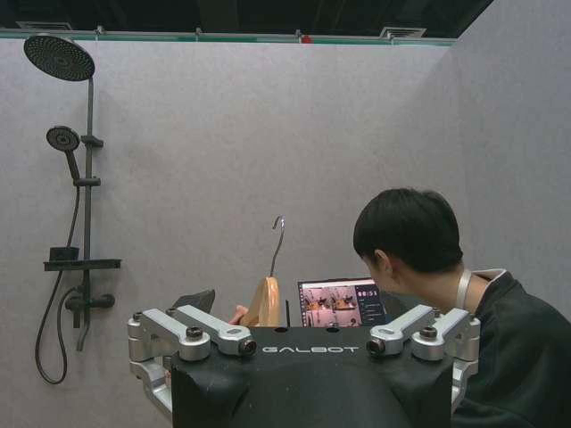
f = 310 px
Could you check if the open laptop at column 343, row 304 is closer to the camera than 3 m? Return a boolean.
True
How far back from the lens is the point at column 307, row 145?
The point at column 307, row 145 sits about 1.48 m away.
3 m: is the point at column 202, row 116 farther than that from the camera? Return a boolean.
False
